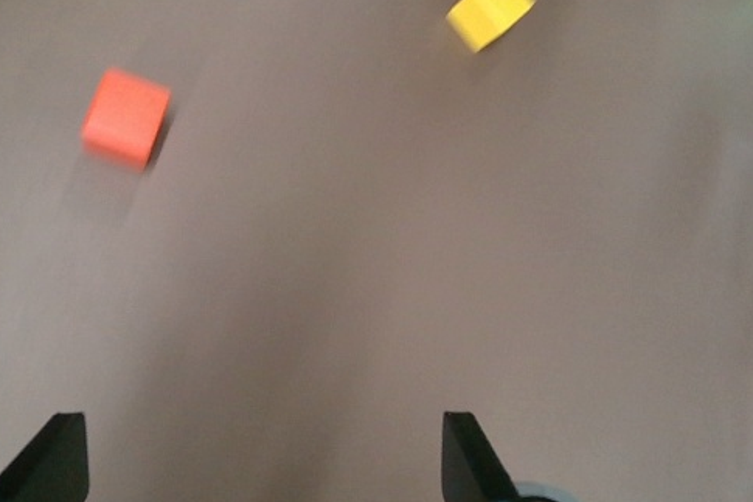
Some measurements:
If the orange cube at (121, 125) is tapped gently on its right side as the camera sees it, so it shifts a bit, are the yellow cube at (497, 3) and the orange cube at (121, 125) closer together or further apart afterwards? further apart
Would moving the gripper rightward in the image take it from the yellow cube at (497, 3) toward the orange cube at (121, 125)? no
